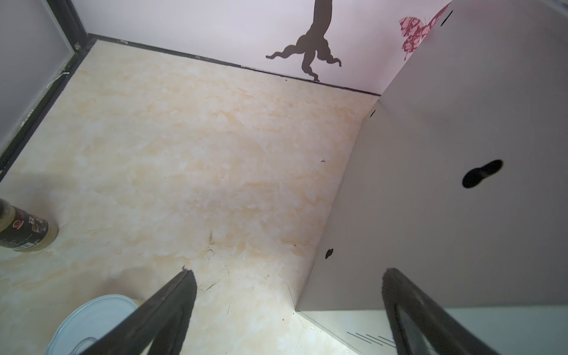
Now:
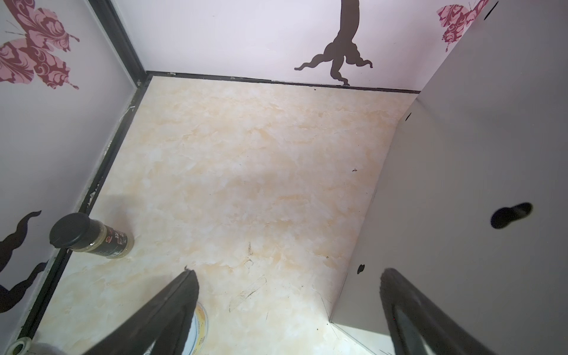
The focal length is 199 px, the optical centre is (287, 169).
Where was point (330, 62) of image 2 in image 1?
[302, 55]
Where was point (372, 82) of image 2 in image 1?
[340, 80]
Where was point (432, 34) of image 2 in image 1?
[394, 42]
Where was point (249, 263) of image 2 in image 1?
[210, 253]
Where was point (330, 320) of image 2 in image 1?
[296, 309]
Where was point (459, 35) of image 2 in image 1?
[415, 46]
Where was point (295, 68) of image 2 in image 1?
[267, 56]
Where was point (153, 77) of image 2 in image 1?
[98, 42]
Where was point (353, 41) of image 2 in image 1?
[325, 37]
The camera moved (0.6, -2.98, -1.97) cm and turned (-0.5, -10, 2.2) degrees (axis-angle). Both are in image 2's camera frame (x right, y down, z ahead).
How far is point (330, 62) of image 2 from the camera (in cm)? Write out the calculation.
Match in image 1: (302, 55)
Lens distortion: small, but non-square pixels can throw off triangulation
Depth ≈ 62.3 cm
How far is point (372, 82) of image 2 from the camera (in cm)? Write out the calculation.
Match in image 1: (340, 80)
Lens distortion: small, but non-square pixels can throw off triangulation
Depth ≈ 68.6 cm
